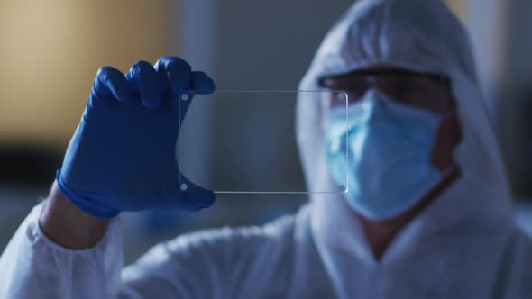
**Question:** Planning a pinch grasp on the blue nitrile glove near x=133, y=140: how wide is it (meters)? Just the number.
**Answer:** 0.128

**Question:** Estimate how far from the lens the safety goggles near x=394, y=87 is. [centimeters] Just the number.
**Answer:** 83.3

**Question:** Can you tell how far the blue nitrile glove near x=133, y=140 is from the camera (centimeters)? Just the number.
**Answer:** 66.6

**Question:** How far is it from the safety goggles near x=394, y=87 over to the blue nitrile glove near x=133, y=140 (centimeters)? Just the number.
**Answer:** 30.6

